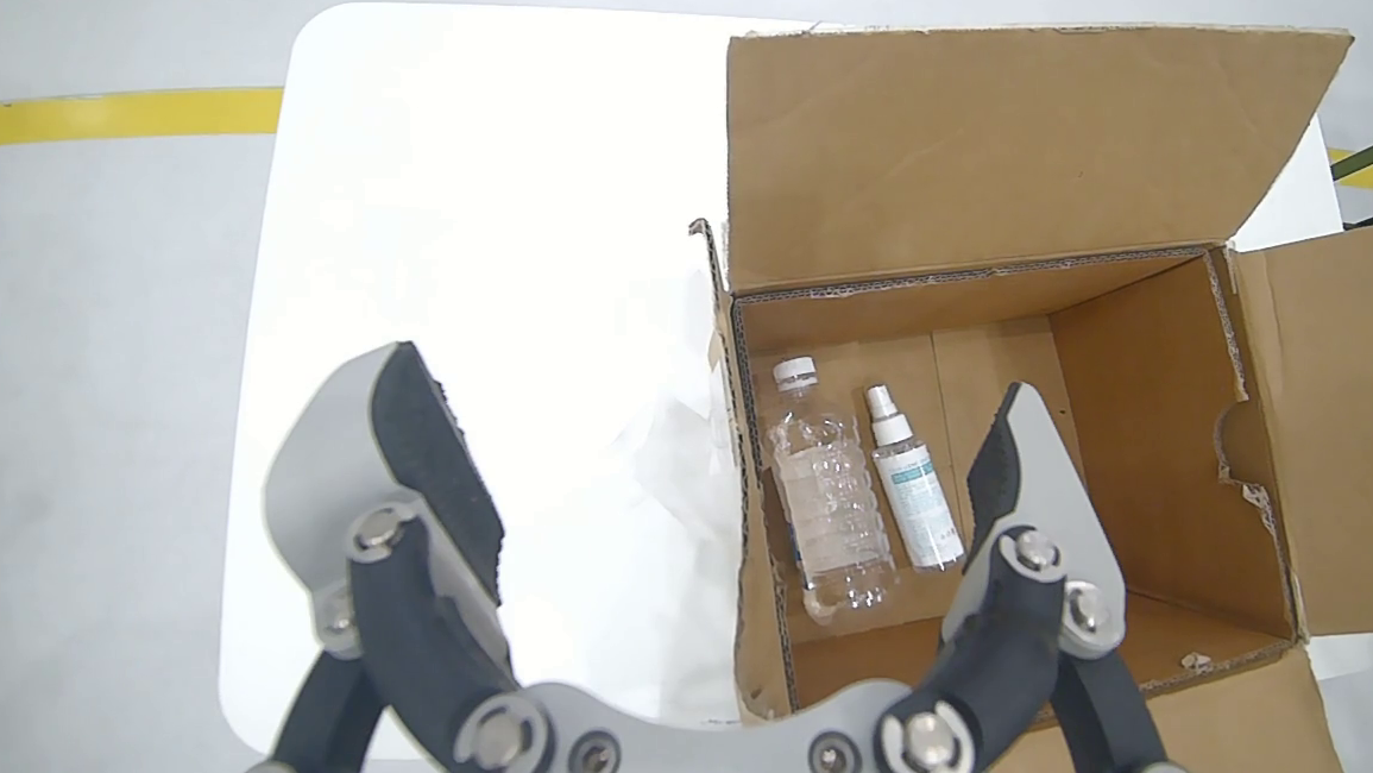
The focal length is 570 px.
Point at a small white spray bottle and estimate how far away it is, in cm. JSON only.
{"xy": [913, 475], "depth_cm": 41.3}
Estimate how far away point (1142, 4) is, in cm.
133.6
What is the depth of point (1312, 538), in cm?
29.8
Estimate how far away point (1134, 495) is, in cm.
40.9
